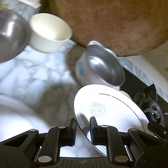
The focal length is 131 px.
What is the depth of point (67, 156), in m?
0.228
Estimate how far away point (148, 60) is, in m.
0.557
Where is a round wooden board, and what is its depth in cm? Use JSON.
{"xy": [116, 10], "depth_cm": 29.0}
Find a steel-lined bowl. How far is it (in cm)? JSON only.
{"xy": [102, 67], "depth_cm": 36.3}
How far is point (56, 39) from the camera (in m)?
0.347
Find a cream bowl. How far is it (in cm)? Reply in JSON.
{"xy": [49, 31], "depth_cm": 33.7}
